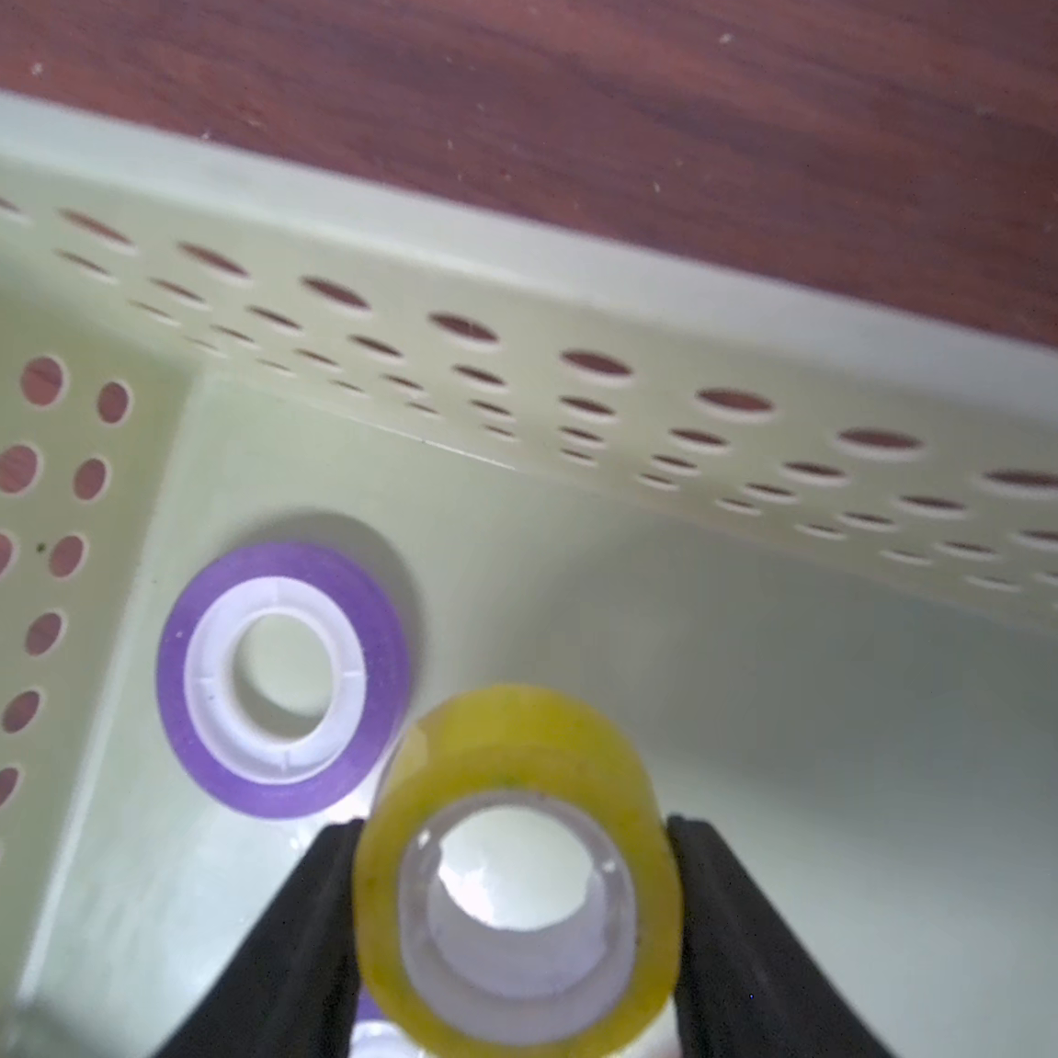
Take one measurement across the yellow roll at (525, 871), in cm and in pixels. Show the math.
Real size ~ 4.2 cm
Opposite edges: (355, 871), (676, 871)
Size in pixels = 676 - 355 = 321 px
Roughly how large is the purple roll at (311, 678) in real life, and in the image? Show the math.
Real size ~ 5.6 cm
Opposite edges: (157, 686), (410, 674)
Size in pixels = sqrt((410 - 157)**2 + (686 - 674)**2) = 253 px
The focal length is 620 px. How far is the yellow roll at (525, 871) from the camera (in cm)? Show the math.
Distance from the camera = focal length * real size / size in pixels = 620 * 4.2 / 321 = 8.1 cm
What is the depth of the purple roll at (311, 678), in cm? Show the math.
Distance from the camera = focal length * real size / size in pixels = 620 * 5.6 / 253 = 13.7 cm
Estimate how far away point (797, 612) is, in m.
0.133
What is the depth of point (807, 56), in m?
0.147
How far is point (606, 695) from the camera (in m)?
0.135
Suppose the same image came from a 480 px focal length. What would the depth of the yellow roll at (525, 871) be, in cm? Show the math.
Distance from the camera = focal length * real size / size in pixels = 480 * 4.2 / 321 = 6.3 cm
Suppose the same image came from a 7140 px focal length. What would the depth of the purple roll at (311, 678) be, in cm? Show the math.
Distance from the camera = focal length * real size / size in pixels = 7140 * 5.6 / 253 = 158.0 cm
